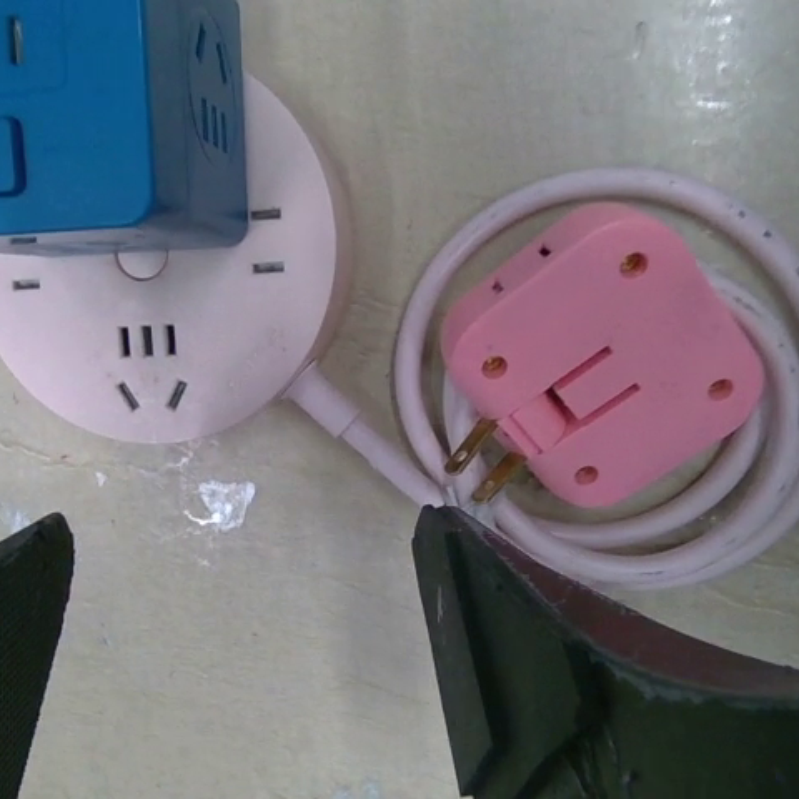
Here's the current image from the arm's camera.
Would sliding the blue cube socket rightward in the image start closing the horizontal gap to the pink plug? -> yes
If the blue cube socket and the pink plug exchange spots in this image, where does the pink plug sit relative to the blue cube socket, left or right? -> left
